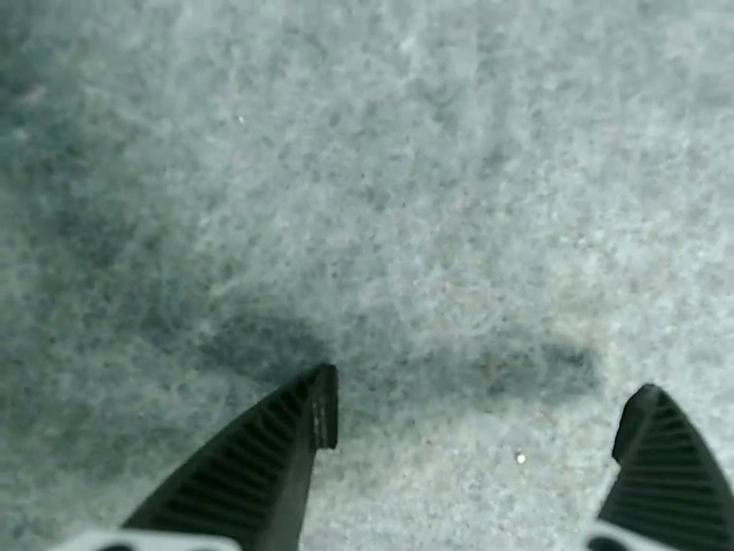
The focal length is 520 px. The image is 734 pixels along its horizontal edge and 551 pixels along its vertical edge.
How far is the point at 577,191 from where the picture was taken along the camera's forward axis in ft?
0.391

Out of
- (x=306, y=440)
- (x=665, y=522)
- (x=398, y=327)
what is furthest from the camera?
(x=398, y=327)

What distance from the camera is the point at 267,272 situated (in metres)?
0.119

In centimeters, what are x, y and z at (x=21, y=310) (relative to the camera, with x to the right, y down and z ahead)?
(-8.2, 0.8, 11.8)

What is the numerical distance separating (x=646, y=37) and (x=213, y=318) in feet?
0.383

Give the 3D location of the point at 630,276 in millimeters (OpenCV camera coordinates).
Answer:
(59, 0, 122)

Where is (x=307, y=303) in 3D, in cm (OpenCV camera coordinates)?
(-1.7, 0.6, 12.0)

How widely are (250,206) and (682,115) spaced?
100 millimetres

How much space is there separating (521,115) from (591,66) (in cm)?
1.9

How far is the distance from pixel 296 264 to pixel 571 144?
69mm

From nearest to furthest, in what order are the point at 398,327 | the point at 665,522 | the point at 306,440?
the point at 665,522 → the point at 306,440 → the point at 398,327

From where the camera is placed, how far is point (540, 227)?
12.0 centimetres

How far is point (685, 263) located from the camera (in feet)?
0.401

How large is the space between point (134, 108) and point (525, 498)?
0.423ft

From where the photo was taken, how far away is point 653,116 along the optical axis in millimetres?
118

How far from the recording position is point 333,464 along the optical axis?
0.126 m

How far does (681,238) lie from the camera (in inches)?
4.78

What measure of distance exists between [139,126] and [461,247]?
77mm

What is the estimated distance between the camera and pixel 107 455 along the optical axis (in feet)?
0.406

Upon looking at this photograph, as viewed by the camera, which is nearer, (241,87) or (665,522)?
(665,522)

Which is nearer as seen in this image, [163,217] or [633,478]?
[633,478]

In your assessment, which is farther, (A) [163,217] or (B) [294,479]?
(A) [163,217]

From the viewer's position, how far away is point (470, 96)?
0.380 ft
